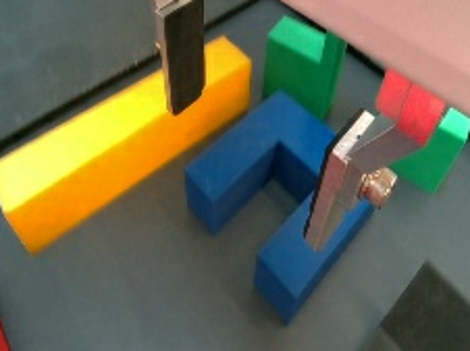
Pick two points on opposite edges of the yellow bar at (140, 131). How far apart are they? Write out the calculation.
True size: about 19.6 cm
Endpoints: (4, 214), (250, 66)
Apparent size = sqrt((250 - 4)^2 + (214 - 66)^2) = 287 px
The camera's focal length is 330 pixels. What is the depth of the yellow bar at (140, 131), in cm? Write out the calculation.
Distance = focal length * true size / apparent size = 330 * 19.6 / 287 = 22.5 cm
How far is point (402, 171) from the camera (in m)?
0.260
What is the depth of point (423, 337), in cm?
18.4
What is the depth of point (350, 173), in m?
0.109
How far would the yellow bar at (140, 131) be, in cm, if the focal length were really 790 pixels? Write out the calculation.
Distance = focal length * true size / apparent size = 790 * 19.6 / 287 = 54.0 cm
